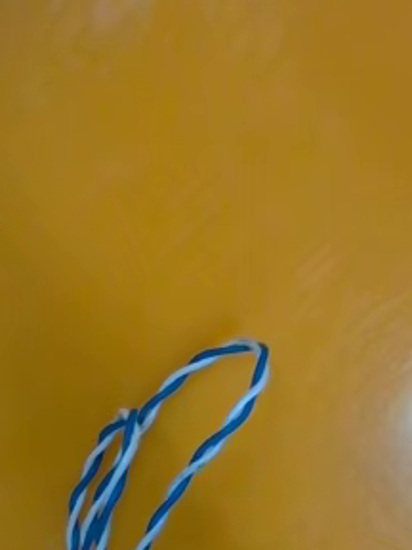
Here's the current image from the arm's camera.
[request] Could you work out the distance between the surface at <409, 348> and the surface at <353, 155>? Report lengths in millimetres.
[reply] The actual distance between the surface at <409, 348> and the surface at <353, 155> is close to 32 mm.
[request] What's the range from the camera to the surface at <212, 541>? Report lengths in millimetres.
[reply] Measured from the camera, the surface at <212, 541> is 125 mm away.
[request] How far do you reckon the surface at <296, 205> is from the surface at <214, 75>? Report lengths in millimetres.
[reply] The straight-line distance between the surface at <296, 205> and the surface at <214, 75> is 23 mm.
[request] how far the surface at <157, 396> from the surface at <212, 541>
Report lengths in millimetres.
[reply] Between the surface at <157, 396> and the surface at <212, 541>, the distance is 28 mm.
